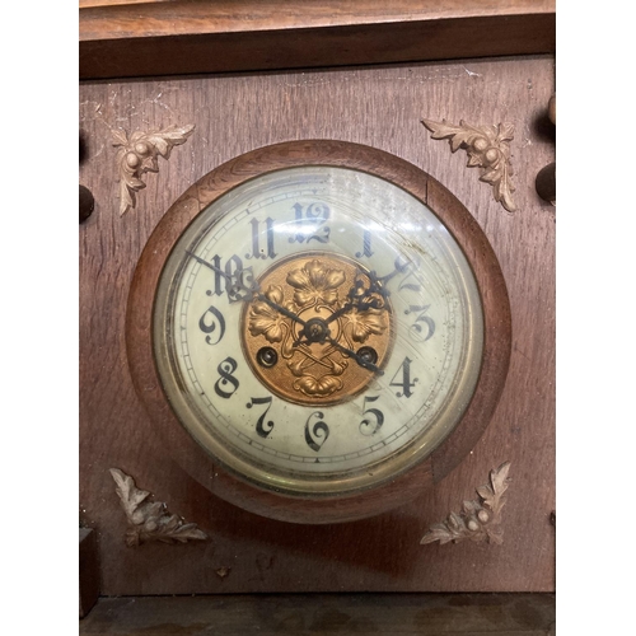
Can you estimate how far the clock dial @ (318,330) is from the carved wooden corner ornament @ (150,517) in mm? approx 130 mm
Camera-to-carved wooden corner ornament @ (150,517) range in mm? I'd estimate 444 mm.
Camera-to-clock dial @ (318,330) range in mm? Estimated at 437 mm.
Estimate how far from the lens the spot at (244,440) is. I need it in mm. Maybe 439 mm.
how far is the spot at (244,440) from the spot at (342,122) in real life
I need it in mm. Best guess: 171 mm.
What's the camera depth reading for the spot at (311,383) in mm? 438 mm from the camera.
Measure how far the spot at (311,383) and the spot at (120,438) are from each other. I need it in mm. Close to 104 mm.
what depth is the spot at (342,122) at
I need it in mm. Around 441 mm.
